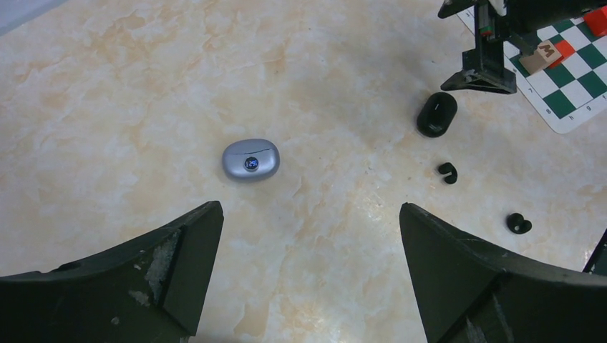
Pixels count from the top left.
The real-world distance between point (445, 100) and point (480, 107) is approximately 70 millimetres.
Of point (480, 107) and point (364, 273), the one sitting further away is point (480, 107).
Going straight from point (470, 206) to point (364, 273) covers 157 millimetres.
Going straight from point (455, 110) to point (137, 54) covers 411 millimetres.
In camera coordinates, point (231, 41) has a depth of 411 millimetres.
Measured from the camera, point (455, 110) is 390 millimetres away.
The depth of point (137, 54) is 391 millimetres.
